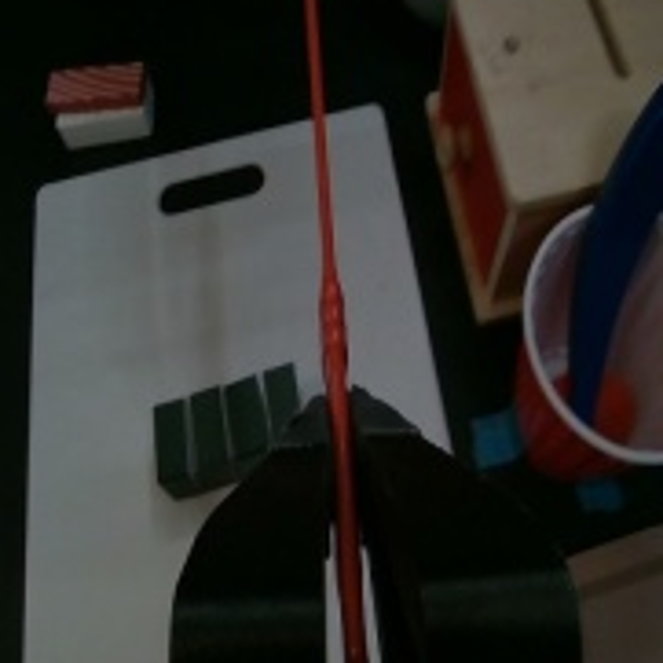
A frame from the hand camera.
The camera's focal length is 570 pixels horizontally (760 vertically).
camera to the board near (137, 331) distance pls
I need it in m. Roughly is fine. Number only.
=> 0.40
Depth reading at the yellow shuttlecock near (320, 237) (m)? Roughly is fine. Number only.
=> Not in view
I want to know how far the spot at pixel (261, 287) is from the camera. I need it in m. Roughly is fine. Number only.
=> 0.41
